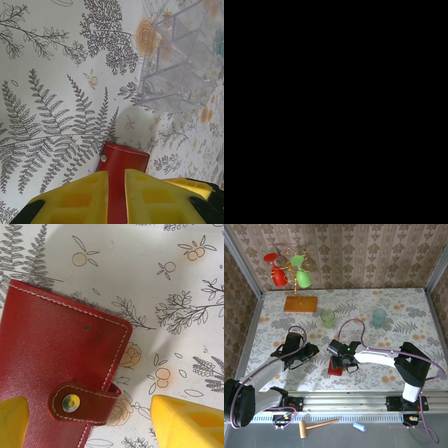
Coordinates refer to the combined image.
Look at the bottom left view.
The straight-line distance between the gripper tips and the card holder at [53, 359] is 3 cm.
